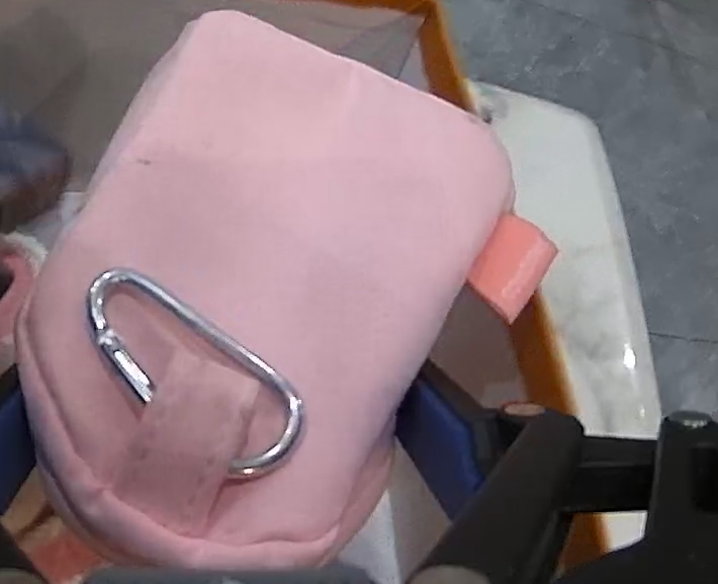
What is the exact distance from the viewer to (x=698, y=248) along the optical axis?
104.6cm

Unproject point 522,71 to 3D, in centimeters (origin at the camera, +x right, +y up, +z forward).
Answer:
(26.2, 33.3, 113.2)

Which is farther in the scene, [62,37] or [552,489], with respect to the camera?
[62,37]

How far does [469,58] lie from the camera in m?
1.109

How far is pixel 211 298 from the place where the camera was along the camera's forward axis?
0.406ft

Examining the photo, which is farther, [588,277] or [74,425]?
[588,277]

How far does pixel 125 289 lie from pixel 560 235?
11.17 inches

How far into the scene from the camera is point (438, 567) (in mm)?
67

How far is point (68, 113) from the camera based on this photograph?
0.811ft

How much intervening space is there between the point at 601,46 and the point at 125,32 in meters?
1.211

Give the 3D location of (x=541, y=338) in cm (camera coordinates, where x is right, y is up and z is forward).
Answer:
(4.5, -1.2, 18.2)

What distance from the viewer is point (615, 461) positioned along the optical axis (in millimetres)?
94

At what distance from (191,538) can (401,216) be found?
2.70 inches

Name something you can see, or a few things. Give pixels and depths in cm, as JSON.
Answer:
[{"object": "pink pouch", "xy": [272, 259], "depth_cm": 13.0}]

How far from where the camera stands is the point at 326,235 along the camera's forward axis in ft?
0.441

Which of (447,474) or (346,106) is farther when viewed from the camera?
(346,106)

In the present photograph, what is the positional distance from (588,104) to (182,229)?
1124 mm

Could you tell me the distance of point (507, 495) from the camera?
0.266 feet
